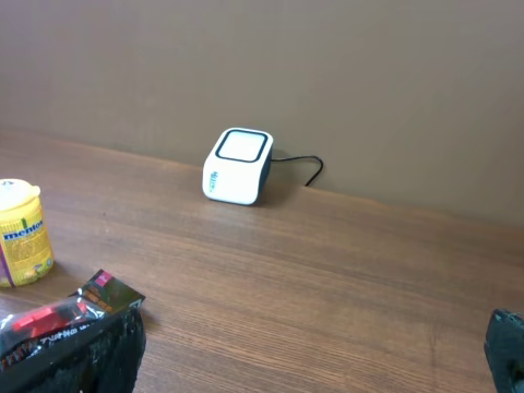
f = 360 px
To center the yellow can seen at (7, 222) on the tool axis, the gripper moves 28 cm to the left and 8 cm down.
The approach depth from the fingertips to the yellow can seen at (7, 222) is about 20 cm.
